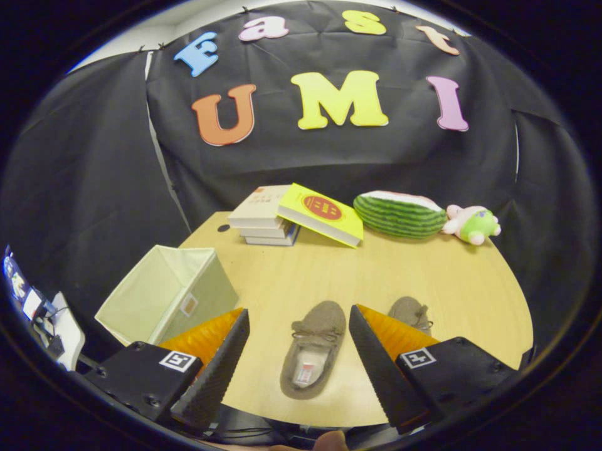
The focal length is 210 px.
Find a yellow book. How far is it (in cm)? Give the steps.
Location: (328, 217)
Opposite edges: (282, 197), (363, 231)
Apparent size = √((363 − 282)² + (231 − 197)²) = 88 px
Real size ≈ 25.9 cm
Distance from the camera = focal length × real size / apparent size = 210 × 25.9 / 88 = 61.8 cm
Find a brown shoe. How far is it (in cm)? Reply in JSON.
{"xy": [319, 329], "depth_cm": 28.4}
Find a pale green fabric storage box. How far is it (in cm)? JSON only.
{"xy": [174, 292], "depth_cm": 47.1}
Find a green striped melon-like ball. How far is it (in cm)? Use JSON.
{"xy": [403, 215], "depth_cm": 52.4}
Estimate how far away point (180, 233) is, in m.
1.060
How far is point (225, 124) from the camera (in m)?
0.732
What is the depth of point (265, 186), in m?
0.882
